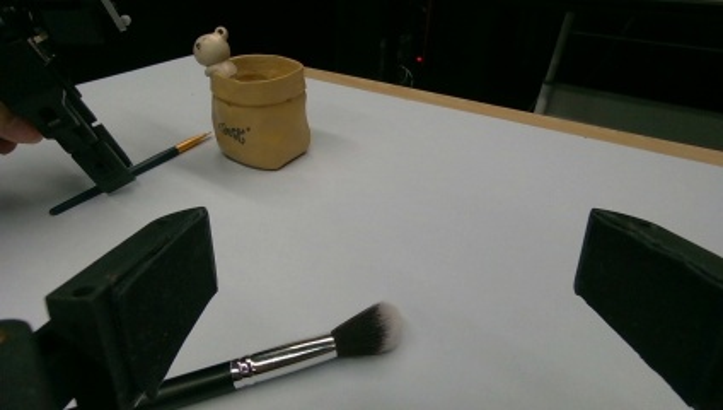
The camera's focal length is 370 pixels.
1. Give me the width of the chrome ferrule seen at (294, 356), please.
About 1.1 centimeters
2. length the chrome ferrule seen at (294, 356) please
About 4.5 centimeters
3. What's the straight distance from the chrome ferrule seen at (294, 356) over to the black-handled makeup brush seen at (365, 337)?
About 3.3 centimeters
